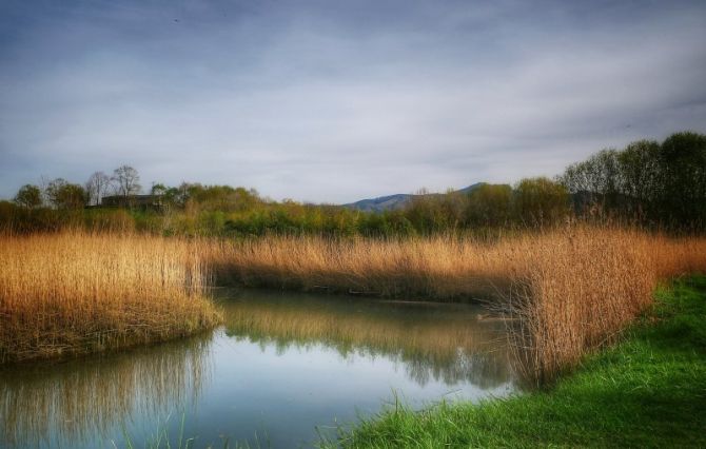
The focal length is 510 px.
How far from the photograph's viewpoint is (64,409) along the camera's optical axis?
210 inches

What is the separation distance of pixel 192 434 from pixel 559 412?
10.5ft

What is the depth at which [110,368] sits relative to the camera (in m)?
6.64

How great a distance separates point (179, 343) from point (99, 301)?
4.63 feet

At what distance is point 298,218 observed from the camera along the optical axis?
21188mm

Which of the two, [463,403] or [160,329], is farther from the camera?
[160,329]

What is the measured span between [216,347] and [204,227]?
1431 cm

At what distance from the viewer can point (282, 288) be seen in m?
15.0

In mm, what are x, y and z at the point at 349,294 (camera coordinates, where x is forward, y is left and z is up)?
(13836, 101, -1917)

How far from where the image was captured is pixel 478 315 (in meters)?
10.0

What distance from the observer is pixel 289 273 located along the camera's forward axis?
14.8 meters

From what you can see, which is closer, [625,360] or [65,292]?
[625,360]

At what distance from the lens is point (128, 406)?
5.45m

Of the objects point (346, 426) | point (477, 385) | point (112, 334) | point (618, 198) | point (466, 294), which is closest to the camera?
point (346, 426)

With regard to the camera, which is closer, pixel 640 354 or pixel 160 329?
pixel 640 354

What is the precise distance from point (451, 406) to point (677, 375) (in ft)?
7.02

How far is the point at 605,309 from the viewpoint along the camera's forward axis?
6457mm

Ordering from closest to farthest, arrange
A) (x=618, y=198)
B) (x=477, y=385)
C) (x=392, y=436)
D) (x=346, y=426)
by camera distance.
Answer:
(x=392, y=436) < (x=346, y=426) < (x=477, y=385) < (x=618, y=198)

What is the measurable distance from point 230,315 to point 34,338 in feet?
14.6

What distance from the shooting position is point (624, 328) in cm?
647

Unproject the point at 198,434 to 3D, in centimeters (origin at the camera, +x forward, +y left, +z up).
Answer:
(463, 141, -192)

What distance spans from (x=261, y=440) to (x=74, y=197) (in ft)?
54.0

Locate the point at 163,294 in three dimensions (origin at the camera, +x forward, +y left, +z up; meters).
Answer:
(8.58, 3.21, -1.19)
